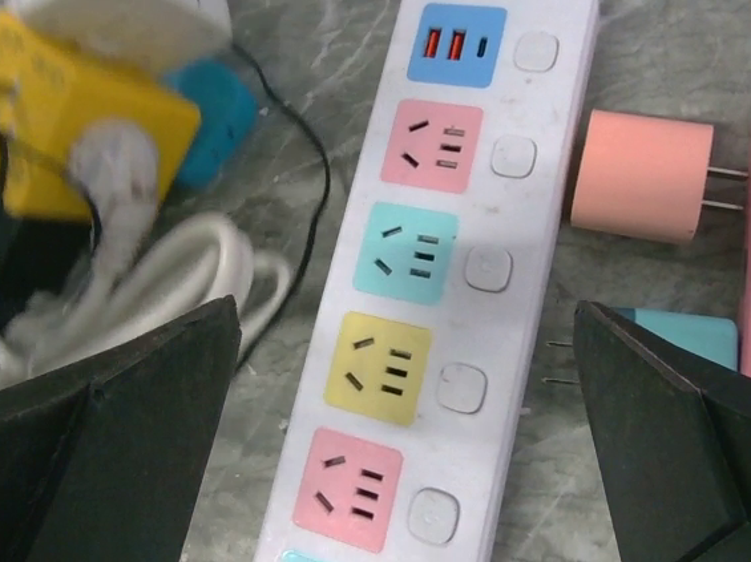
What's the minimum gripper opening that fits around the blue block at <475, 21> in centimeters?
3.4 cm.
